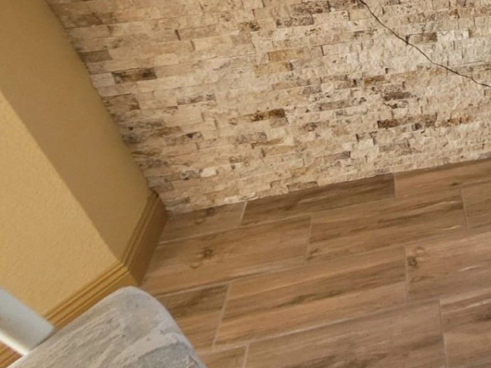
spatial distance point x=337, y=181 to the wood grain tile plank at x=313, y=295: 0.5 m.
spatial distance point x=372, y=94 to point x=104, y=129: 0.9 m.
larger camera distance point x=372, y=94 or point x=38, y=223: Point x=372, y=94.
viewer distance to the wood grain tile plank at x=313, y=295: 1.7 m.
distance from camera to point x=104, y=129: 1.8 m.
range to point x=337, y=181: 2.0 m.
